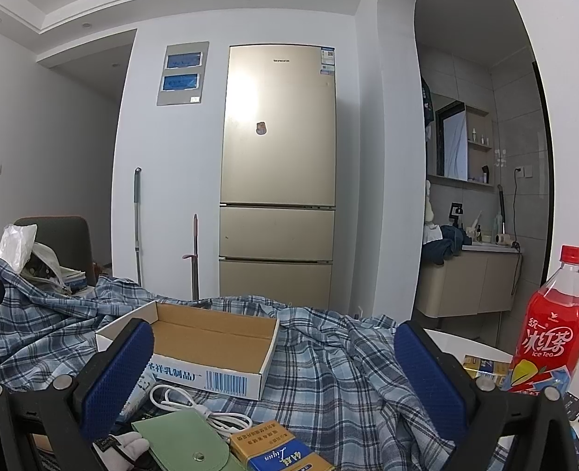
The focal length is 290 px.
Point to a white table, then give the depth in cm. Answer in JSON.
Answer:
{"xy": [473, 346], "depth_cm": 43.8}

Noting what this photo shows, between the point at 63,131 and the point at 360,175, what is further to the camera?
the point at 63,131

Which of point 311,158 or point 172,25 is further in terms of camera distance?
point 172,25

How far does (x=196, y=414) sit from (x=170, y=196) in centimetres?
174.8

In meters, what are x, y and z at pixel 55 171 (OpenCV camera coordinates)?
(-2.494, -0.698, 2.251)

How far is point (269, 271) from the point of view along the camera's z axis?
1.316 m

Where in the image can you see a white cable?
[198,407]

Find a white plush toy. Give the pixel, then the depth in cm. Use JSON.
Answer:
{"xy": [126, 451], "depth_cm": 15.0}

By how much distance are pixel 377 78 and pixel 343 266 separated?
119.2cm

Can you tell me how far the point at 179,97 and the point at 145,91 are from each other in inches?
11.66

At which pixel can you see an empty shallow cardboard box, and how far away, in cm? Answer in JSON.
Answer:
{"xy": [208, 342], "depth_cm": 44.3}

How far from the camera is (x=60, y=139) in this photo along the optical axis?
2267 millimetres

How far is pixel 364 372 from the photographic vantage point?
35.6 centimetres

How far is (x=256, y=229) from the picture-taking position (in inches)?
51.11

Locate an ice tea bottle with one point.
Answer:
(552, 333)

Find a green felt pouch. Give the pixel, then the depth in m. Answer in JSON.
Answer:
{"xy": [191, 454], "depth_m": 0.182}

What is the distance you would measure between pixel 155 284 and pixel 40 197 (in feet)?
5.761

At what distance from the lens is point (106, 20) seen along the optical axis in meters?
1.481

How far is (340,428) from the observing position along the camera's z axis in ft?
0.808

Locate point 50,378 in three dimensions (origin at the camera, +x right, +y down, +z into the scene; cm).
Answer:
(-30.5, 18.6, 23.7)

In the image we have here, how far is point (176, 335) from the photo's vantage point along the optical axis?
1.466 ft

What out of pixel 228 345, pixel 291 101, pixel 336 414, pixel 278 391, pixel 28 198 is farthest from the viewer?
pixel 28 198

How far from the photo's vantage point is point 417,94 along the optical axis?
1323mm
